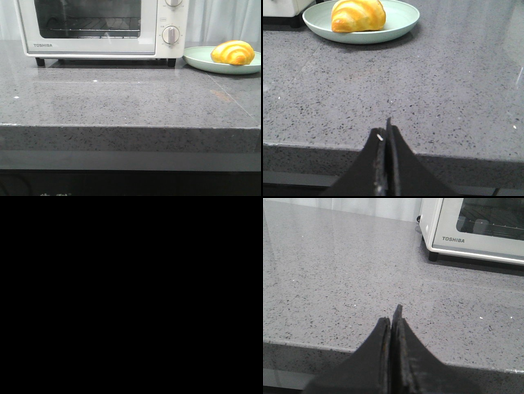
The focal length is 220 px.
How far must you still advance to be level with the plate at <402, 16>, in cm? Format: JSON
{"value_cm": 32.9}

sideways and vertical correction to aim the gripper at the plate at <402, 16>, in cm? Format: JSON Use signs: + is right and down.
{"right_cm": 3.5, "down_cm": -4.6}

